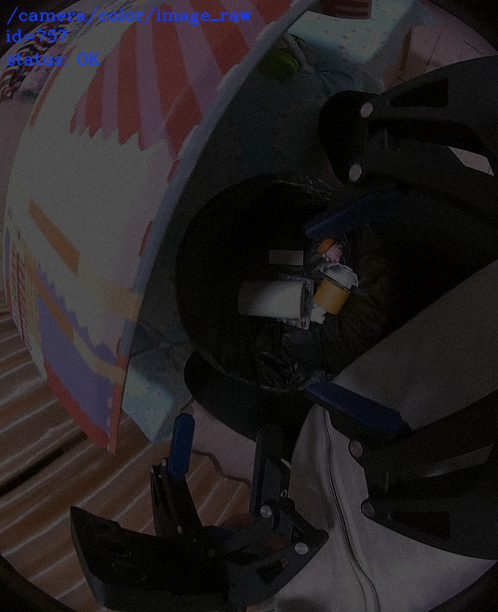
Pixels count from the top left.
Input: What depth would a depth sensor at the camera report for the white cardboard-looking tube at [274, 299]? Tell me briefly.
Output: Looks like 13.6 in.
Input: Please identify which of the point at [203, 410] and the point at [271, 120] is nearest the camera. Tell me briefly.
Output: The point at [271, 120] is closer to the camera.
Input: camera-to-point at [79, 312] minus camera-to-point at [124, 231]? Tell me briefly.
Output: 1.8 in farther.
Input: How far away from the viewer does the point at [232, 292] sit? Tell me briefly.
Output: It's roughly 14.3 in from the lens.
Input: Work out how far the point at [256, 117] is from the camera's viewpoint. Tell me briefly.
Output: Roughly 11.9 in from the viewpoint.
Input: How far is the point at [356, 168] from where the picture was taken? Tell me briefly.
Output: That's 2.8 in.
